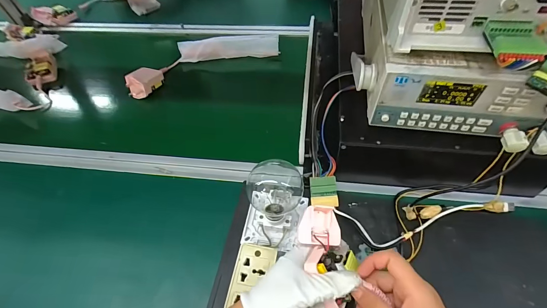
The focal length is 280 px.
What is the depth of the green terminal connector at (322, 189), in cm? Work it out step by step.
Edge pixels: (325, 176), (325, 206)
Real span ≈ 4.6 cm
Span in the image = 206 - 176 = 30 px
Distance = focal length * real span / span in the image = 280 * 4.6 / 30 = 42.9 cm
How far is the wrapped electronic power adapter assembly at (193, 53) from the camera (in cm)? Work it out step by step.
Edge pixels: (125, 83), (278, 35)
Real span ≈ 38.0 cm
Span in the image = sqrt((278 - 125)^2 + (83 - 35)^2) = 160 px
Distance = focal length * real span / span in the image = 280 * 38.0 / 160 = 66.5 cm
